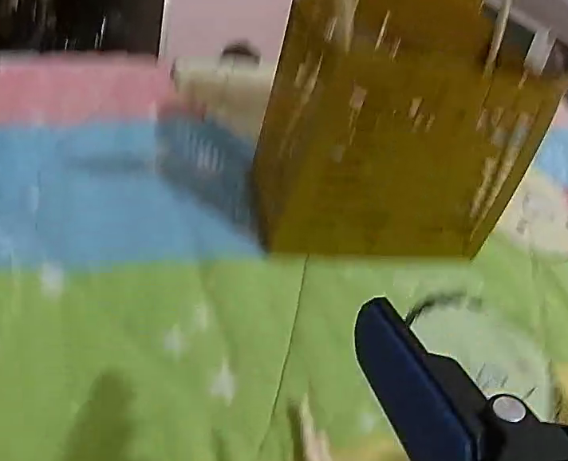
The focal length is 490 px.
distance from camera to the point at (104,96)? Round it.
32 centimetres from the camera.
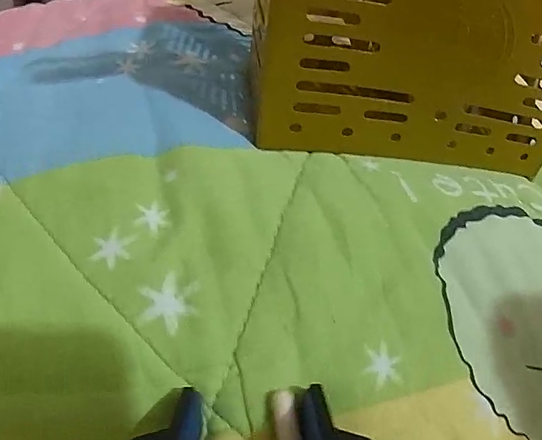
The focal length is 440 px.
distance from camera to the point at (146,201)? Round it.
16 centimetres from the camera.
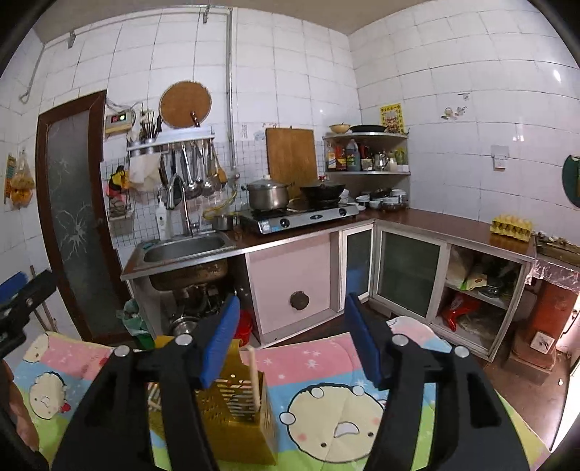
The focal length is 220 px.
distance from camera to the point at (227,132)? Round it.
140 centimetres from the camera.
